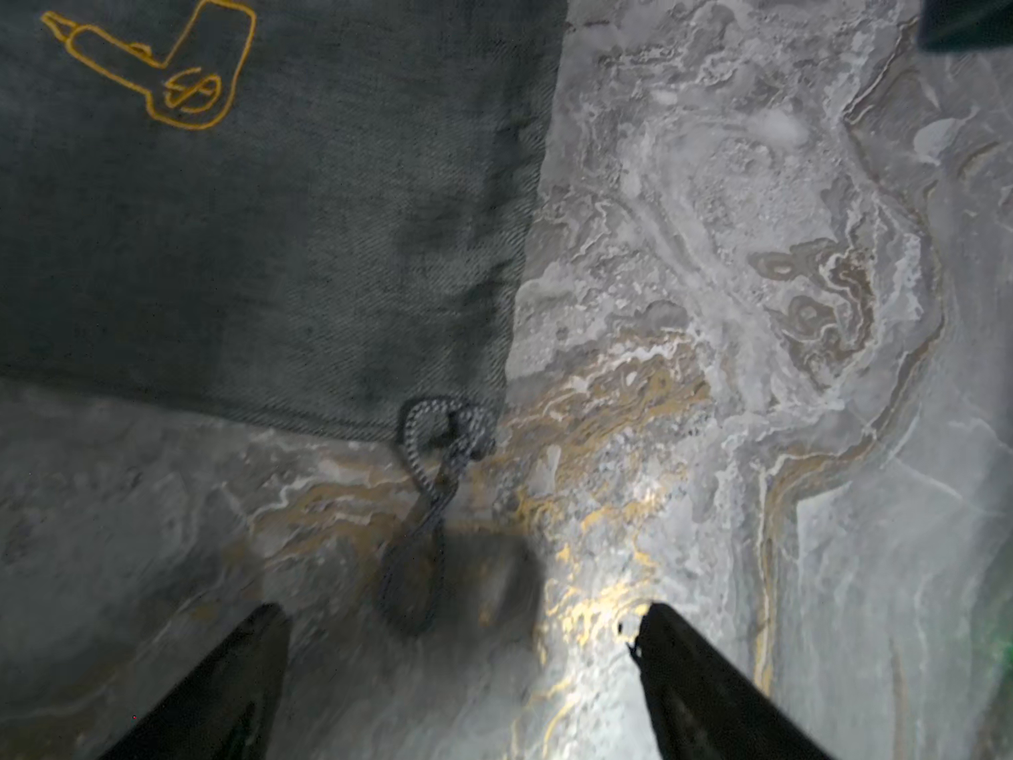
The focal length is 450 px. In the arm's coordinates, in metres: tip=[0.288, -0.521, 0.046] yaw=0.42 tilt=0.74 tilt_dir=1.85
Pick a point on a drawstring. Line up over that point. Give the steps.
Drawstring: pixel (414, 556)
Where the gripper would land: (456, 605)
Offset right in the image ≈ -0.011 m
Offset up in the image ≈ 0.013 m
Image right, in the arm's axes = (cos(yaw), sin(yaw)) = (cos(0.42), sin(0.42)) = (0.913, 0.408)
Image up, in the arm's axes = (-sin(yaw), cos(yaw)) = (-0.408, 0.913)
Move = offset right · image right + offset up · image up = -0.011 · (0.913, 0.408) + 0.013 · (-0.408, 0.913) = (-0.015, 0.007) m
Goal = tip + move = (0.288, -0.521) + (-0.015, 0.007) = (0.273, -0.514) m
Distance to move = √((-0.015)² + 0.007²) = 0.017 m
Lined up to begin with (within 0.02 m)? 0.017 < 0.02, so yes
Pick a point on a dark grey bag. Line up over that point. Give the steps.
Dark grey bag: pixel (204, 205)
Where the gripper would land: (456, 605)
Offset right in the image ≈ -0.077 m
Offset up in the image ≈ 0.108 m
Image right, in the arm's axes = (cos(yaw), sin(yaw)) = (cos(0.42), sin(0.42)) = (0.913, 0.408)
Image up, in the arm's axes = (-sin(yaw), cos(yaw)) = (-0.408, 0.913)
Move = offset right · image right + offset up · image up = -0.077 · (0.913, 0.408) + 0.108 · (-0.408, 0.913) = (-0.114, 0.067) m
Goal = tip + move = (0.288, -0.521) + (-0.114, 0.067) = (0.174, -0.454) m
Distance to move = √((-0.114)² + 0.067²) = 0.132 m
Lined up to begin with (within 0.02 m)? 0.132 ≥ 0.02, so no
